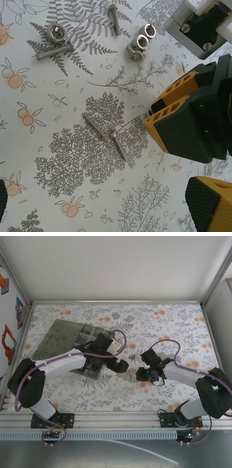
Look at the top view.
The off-center distance of the lone screw near x=115, y=17 from the gripper centerline is 2.3 cm to the right.
To be level with the lone screw near x=115, y=17, the gripper must still advance 17.5 cm.
To bring the jaws onto the lone screw near x=115, y=17 vertically in the wrist view, the gripper should travel 8.1 cm up.
